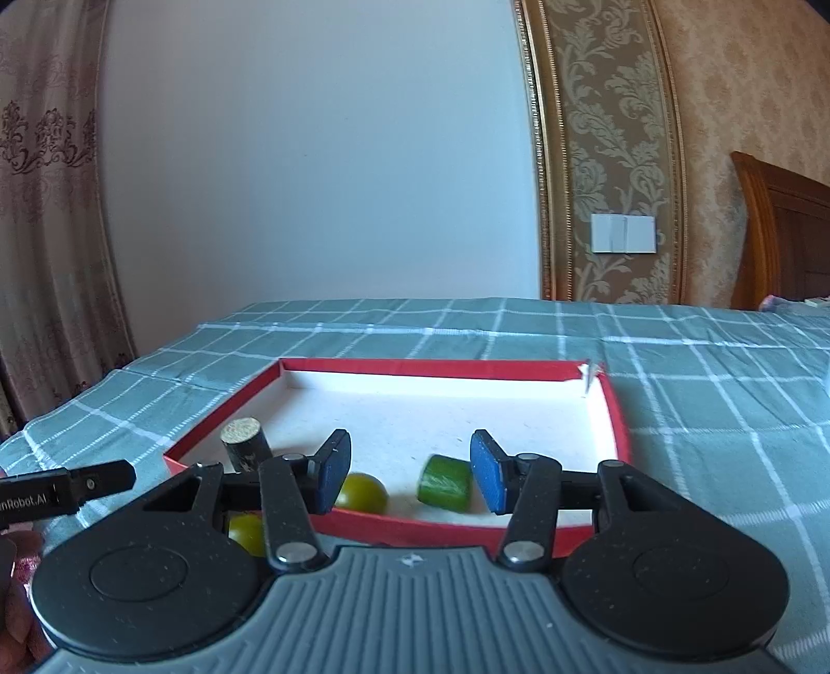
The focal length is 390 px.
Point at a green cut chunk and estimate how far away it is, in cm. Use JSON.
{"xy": [445, 483], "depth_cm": 21.0}
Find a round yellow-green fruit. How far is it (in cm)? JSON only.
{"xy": [363, 493], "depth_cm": 20.4}
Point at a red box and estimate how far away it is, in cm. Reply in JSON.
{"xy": [615, 410], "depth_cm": 24.4}
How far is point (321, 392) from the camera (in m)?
0.380
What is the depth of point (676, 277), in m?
0.772
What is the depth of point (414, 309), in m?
0.630
